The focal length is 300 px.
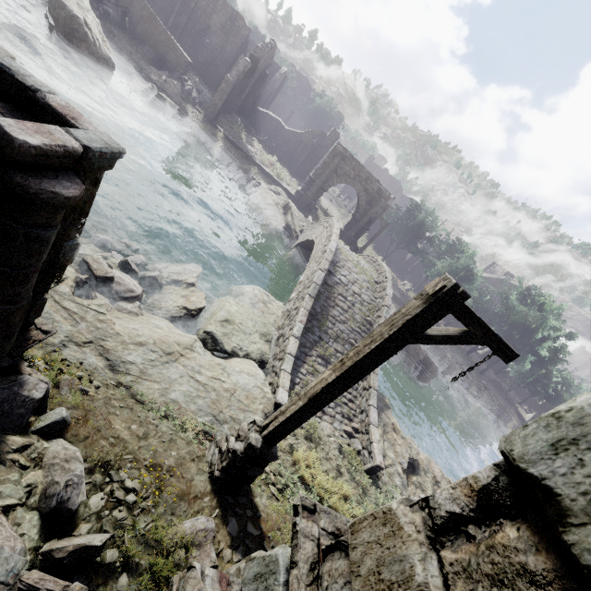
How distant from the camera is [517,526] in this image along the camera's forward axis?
145cm

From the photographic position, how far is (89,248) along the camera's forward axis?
8016mm

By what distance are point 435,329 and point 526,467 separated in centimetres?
231

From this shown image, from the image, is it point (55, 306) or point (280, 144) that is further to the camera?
point (280, 144)

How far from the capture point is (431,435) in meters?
19.3

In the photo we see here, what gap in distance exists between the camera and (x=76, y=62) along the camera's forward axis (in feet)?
54.9

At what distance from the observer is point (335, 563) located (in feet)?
6.86

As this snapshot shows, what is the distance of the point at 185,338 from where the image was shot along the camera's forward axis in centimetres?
728

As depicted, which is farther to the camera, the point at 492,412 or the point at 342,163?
the point at 492,412

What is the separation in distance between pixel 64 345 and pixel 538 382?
5289 cm

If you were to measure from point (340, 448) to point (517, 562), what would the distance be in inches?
329

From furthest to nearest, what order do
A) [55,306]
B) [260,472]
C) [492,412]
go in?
[492,412]
[55,306]
[260,472]

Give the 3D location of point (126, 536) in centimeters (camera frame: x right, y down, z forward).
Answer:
(-187, 266, 326)

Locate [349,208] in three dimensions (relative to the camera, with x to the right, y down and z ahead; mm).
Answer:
(10220, -16510, 55906)

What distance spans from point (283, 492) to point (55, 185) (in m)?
6.19

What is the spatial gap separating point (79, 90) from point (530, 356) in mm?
47133

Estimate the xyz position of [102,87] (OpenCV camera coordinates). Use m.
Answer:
(-11.90, -12.87, 18.27)

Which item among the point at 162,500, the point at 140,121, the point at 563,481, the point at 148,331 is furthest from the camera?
the point at 140,121

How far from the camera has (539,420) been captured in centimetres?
155

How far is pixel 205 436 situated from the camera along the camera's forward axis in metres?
5.88

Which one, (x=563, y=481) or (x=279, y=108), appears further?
(x=279, y=108)

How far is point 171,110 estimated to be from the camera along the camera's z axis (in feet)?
73.4

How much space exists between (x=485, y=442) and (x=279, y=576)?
3265 centimetres
